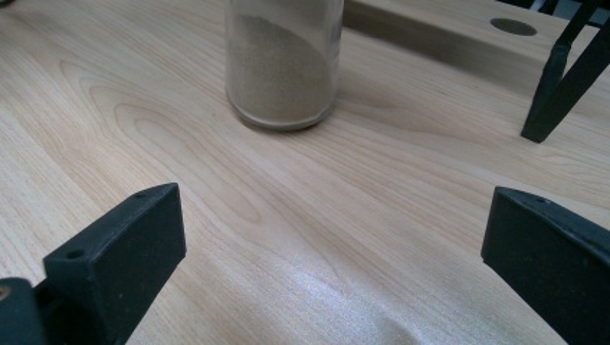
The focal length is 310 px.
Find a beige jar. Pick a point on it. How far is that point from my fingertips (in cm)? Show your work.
Where the fingertips would meet: pixel (329, 190), depth: about 11.2 cm
Beige jar: pixel (284, 65), depth: about 15.6 cm
Ahead = object depth - fingertip depth = 15.6 - 11.2 = 4.4 cm
Right of the fingertips: about -1.9 cm
Down from the fingertips: about -6.0 cm
Straight-line distance = sqrt(ahead^2 + right^2 + down^2) = sqrt(4.4^2 + (-1.9)^2 + (-6.0)^2) = 7.7 cm
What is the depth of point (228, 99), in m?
0.198
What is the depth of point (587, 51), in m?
0.156
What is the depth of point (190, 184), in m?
0.149
